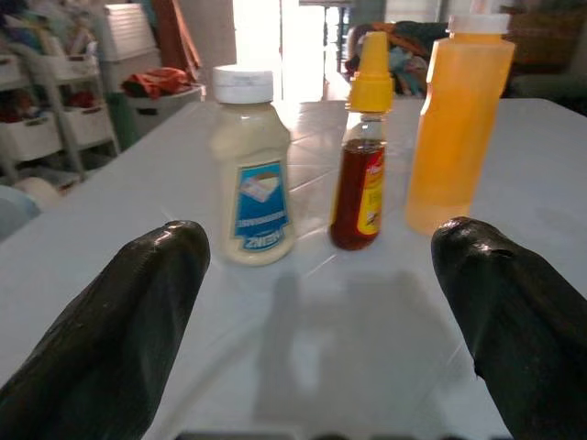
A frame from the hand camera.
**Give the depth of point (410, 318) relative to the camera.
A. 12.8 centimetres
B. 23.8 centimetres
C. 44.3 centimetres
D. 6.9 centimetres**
B.

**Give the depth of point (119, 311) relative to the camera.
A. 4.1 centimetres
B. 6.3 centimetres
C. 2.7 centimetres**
B.

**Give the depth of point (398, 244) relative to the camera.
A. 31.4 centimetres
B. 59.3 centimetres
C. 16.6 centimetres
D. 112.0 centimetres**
A.

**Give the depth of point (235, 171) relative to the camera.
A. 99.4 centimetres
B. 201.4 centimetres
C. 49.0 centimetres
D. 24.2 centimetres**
D.

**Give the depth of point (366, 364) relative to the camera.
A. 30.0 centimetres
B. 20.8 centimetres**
B.

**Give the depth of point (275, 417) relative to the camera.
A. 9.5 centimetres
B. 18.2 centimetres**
B.

